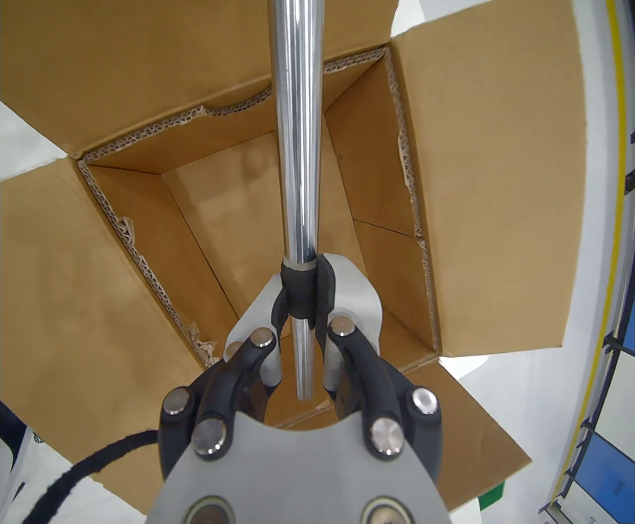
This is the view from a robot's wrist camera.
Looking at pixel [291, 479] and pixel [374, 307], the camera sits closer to pixel [291, 479].
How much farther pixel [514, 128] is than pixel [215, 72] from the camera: three centimetres.
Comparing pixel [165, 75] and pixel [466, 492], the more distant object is pixel [466, 492].
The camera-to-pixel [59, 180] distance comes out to fourteen centimetres.
